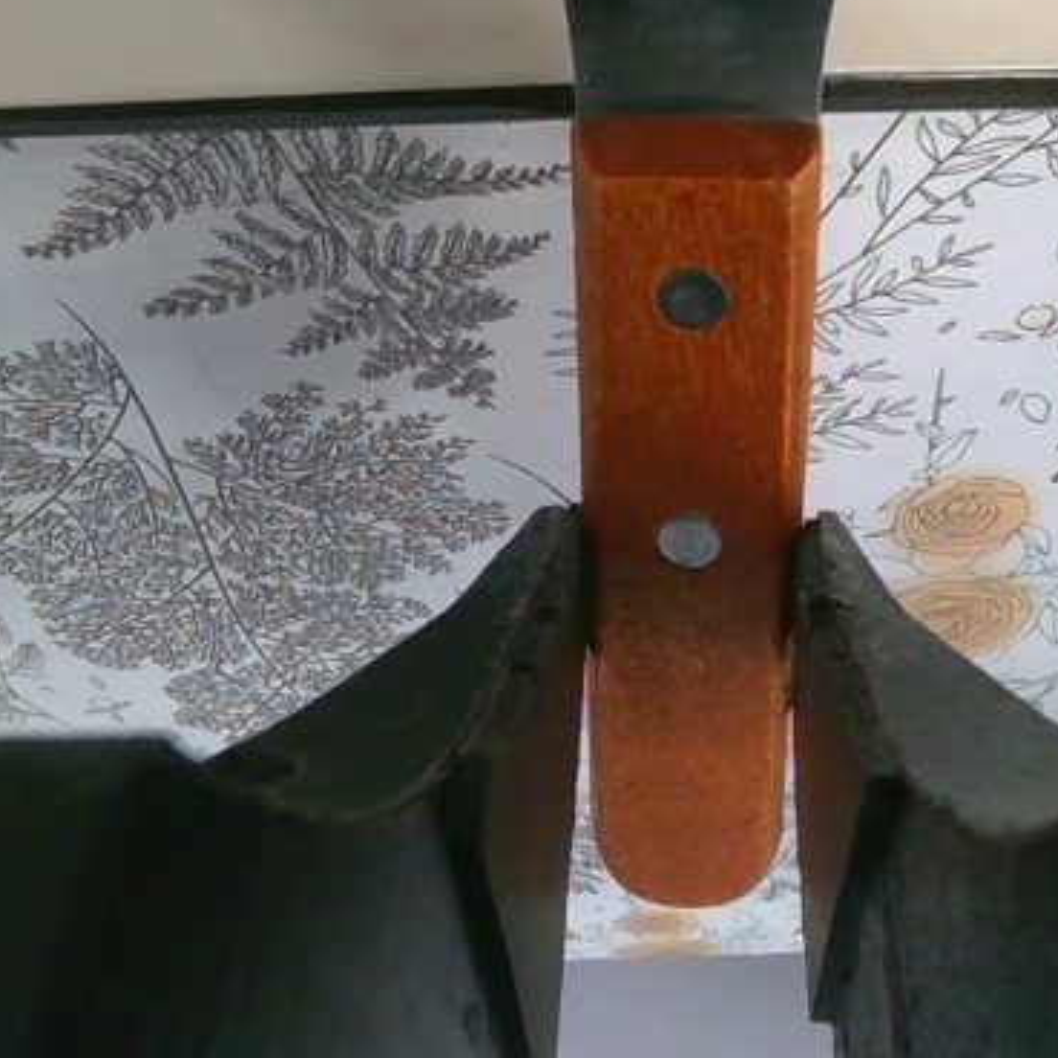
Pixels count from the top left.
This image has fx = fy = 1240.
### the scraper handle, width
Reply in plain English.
22 mm, roughly.

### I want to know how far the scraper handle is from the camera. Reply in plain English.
The scraper handle sits about 110 mm away.

